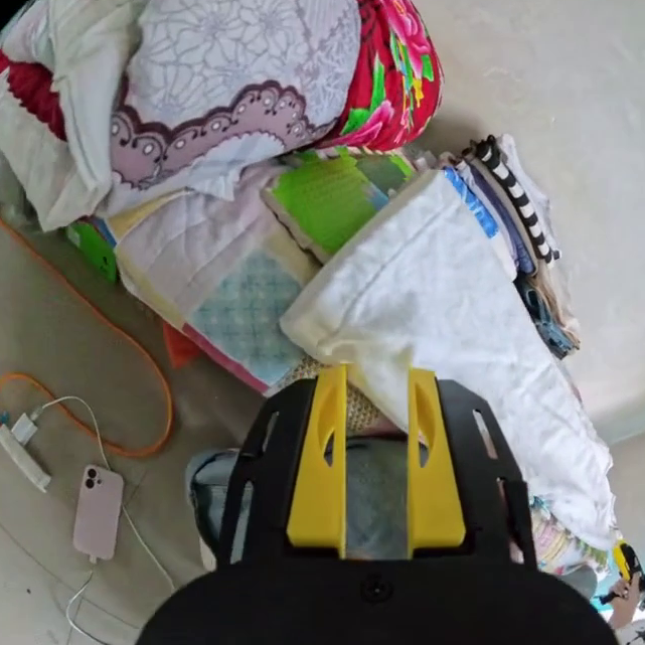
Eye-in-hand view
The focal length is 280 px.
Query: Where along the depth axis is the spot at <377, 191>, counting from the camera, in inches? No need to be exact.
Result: 17
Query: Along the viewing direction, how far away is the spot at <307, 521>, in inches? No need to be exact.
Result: 2
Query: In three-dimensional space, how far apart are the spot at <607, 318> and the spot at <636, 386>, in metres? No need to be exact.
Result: 0.67
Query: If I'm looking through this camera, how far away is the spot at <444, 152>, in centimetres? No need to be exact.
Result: 85
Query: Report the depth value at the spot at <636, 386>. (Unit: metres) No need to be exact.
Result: 0.99
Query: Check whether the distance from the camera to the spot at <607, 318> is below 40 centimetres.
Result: no
